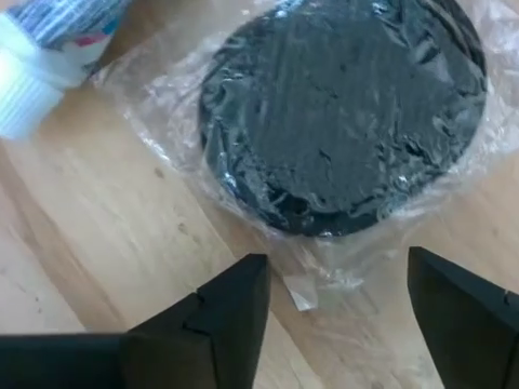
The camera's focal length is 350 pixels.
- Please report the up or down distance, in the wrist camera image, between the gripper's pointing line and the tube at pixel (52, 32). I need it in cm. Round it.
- up by 6 centimetres
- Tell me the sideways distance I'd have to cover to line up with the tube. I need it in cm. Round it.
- left by 7 centimetres
